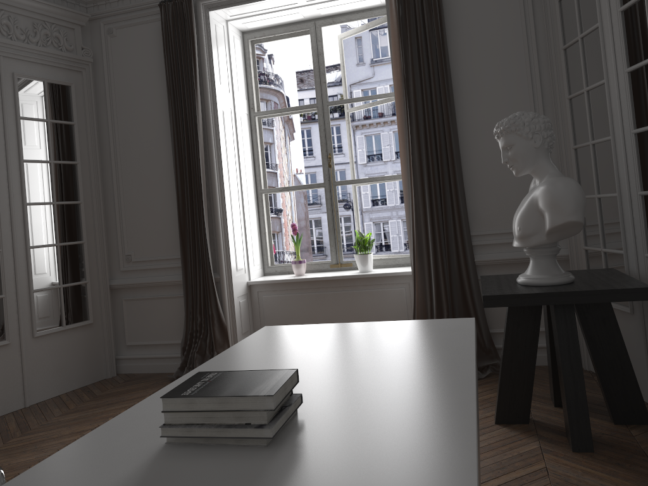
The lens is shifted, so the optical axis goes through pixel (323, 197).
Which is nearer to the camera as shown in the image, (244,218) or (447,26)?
(447,26)

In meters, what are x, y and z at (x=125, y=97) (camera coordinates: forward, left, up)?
(4.90, 1.74, 0.87)

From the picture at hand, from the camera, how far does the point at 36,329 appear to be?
4.25m

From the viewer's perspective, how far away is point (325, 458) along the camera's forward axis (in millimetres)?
1074

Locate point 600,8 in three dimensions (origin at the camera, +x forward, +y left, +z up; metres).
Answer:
(3.23, -1.60, 1.09)

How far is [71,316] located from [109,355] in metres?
0.50

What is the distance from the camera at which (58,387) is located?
437 cm

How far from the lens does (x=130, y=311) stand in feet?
16.0

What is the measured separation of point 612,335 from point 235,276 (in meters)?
2.87

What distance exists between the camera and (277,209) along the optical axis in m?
8.09

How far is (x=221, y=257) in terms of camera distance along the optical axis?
4601 millimetres

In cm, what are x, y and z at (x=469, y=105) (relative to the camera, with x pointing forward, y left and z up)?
(415, -108, 68)

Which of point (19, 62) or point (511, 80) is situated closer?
point (511, 80)

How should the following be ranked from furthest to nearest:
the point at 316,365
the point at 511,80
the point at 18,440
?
the point at 511,80 > the point at 18,440 > the point at 316,365

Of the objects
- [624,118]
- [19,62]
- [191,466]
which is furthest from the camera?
[19,62]

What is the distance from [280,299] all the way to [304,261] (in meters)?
0.39

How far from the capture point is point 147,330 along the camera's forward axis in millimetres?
4822

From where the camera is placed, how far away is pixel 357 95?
7978mm

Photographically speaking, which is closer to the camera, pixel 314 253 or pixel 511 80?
pixel 511 80

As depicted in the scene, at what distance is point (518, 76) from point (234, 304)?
284 centimetres

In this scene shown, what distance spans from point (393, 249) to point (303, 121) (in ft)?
7.34

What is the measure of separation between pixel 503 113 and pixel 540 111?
0.26 meters

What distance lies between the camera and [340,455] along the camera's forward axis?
1.08 metres
